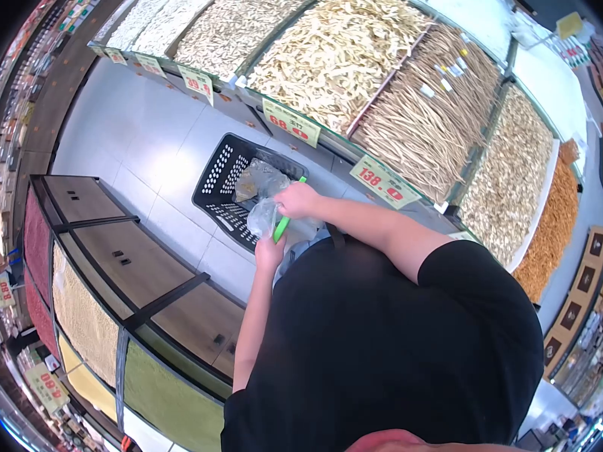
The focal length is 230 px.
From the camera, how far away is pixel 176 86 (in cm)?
130.1

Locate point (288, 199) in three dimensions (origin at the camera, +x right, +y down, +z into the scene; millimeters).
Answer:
(-34, -69, 592)

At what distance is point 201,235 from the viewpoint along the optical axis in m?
1.532

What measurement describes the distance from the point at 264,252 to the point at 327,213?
0.623 feet

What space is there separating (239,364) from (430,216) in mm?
674

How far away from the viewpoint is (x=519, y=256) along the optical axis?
595 millimetres

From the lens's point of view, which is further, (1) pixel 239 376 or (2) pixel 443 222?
(2) pixel 443 222

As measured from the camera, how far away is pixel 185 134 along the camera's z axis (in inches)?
58.00

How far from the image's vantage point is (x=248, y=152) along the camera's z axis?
127.1cm

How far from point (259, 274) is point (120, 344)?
0.744 meters

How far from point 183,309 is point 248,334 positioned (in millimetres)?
779

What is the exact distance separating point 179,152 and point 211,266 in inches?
35.42

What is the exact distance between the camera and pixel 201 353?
82.2 centimetres

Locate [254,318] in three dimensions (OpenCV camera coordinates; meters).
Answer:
(-0.102, 0.198, 0.466)

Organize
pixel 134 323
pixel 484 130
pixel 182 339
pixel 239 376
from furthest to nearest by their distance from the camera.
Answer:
1. pixel 182 339
2. pixel 134 323
3. pixel 484 130
4. pixel 239 376

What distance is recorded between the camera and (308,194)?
1.875 feet

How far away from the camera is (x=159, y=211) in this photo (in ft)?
5.217

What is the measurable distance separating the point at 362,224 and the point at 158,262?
1303 mm

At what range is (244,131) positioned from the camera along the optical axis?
1.418m

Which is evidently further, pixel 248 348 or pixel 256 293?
pixel 256 293

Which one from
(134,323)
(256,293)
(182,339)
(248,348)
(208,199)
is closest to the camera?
(248,348)

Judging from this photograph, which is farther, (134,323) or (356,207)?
(134,323)

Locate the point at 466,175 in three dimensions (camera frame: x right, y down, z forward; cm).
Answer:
(57.0, -18.3, 64.5)
